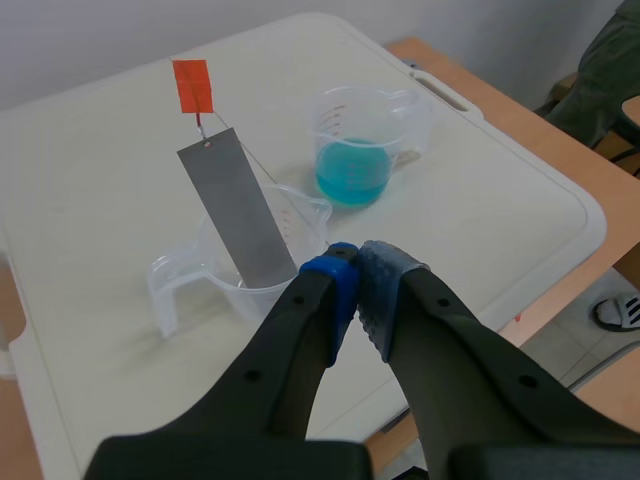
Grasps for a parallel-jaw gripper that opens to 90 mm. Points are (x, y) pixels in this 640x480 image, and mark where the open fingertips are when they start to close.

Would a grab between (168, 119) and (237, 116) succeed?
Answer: Yes

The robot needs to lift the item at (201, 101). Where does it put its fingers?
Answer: [[147, 131], [255, 106]]

